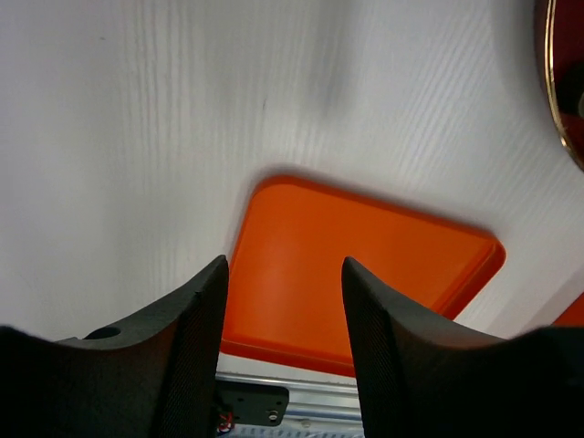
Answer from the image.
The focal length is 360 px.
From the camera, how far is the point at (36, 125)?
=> Approx. 8.0 in
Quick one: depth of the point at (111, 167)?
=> Approx. 8.6 in
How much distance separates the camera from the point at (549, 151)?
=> Approx. 8.4 in
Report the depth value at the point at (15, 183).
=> Approx. 8.9 in
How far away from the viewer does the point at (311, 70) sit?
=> Approx. 7.3 in
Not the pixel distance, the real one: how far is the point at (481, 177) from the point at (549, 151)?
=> Approx. 1.6 in
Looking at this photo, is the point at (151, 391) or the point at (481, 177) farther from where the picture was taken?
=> The point at (481, 177)
